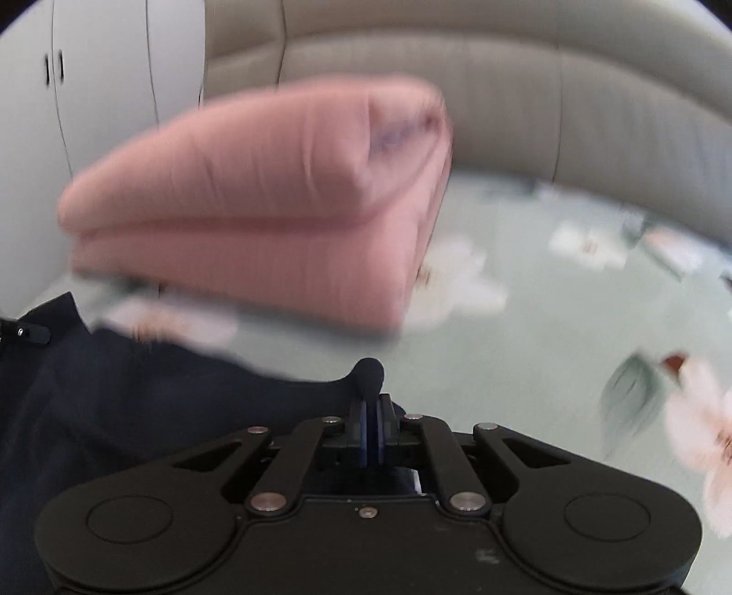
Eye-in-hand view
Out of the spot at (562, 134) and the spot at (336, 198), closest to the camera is the spot at (336, 198).
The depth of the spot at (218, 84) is 27.9 inches.
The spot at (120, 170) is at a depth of 13.4 inches.
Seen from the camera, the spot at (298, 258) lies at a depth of 13.2 inches.
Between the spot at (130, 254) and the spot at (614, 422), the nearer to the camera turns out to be the spot at (614, 422).
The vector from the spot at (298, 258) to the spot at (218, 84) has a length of 31.0 inches.
